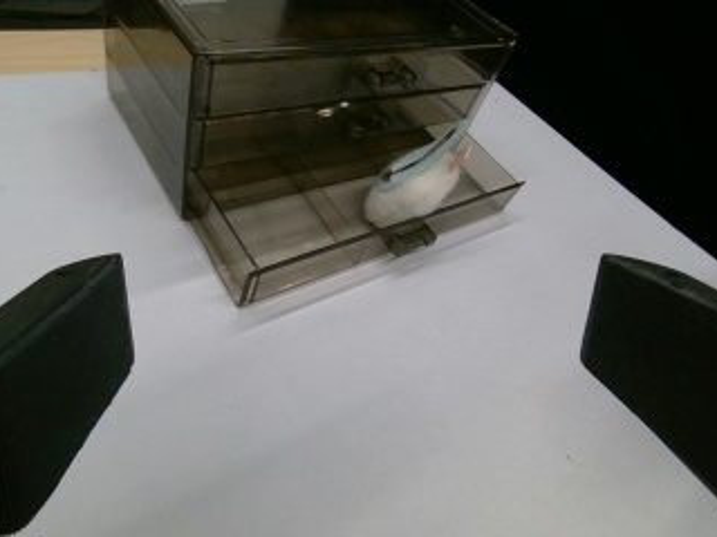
<question>How much further from the lens than pixel (3, 341) is pixel (431, 148)?</question>
<answer>23.5cm</answer>
<question>How much distance separates the camera from the toy @ (415, 180)?</question>
<answer>29.0cm</answer>
<question>How far does the camera sit from pixel (187, 186)?</question>
<answer>25.9cm</answer>
<question>Estimate the real-world distance between the toy @ (415, 180) and pixel (480, 115).</question>
<answer>23.3cm</answer>
